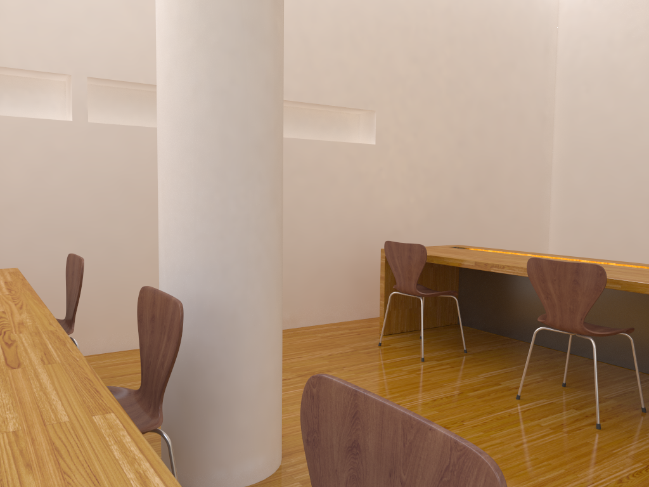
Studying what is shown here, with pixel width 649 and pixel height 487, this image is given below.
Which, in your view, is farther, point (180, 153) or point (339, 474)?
point (180, 153)

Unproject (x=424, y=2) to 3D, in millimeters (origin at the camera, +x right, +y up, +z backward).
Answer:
(819, 1967, -4584)

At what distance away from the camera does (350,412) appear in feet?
2.56

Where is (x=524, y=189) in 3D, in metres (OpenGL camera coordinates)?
(1.93, 0.52, -5.42)

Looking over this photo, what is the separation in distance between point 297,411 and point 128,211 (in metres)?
1.71

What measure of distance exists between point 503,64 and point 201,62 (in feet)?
13.5

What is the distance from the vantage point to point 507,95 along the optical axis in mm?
5196

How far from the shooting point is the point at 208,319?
1.79 meters

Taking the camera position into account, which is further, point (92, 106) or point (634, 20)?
point (634, 20)

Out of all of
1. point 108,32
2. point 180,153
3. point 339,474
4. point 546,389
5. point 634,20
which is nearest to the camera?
point 339,474

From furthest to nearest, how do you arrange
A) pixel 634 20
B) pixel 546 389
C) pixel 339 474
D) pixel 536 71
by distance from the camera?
pixel 536 71 > pixel 634 20 > pixel 546 389 > pixel 339 474

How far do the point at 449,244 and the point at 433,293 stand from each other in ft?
5.42

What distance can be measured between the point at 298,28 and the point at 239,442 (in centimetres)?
305

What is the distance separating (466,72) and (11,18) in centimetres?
348

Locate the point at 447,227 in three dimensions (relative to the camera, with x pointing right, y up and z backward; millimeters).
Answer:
(1077, 136, -4908)

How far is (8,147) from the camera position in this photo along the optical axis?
3.07 m

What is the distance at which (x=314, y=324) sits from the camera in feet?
13.9

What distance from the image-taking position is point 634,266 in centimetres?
305

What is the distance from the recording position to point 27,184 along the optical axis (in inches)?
123

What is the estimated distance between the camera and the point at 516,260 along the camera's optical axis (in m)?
3.21

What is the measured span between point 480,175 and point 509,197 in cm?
44

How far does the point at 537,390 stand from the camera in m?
2.84

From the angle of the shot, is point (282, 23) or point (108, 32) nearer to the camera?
point (282, 23)
